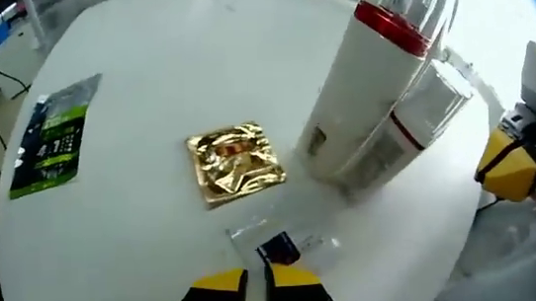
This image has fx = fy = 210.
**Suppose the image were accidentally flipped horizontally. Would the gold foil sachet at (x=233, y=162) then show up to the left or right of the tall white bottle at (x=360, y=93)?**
Right

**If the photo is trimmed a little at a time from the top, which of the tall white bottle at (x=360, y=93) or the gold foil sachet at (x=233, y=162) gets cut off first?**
The tall white bottle

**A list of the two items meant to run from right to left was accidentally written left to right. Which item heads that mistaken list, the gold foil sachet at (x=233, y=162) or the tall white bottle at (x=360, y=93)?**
The gold foil sachet

